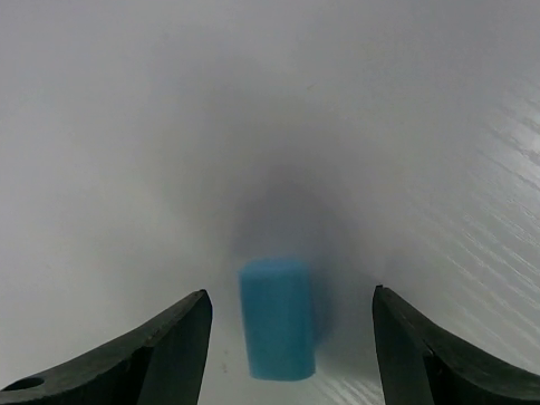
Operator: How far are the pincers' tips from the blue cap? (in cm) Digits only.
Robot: 0.6
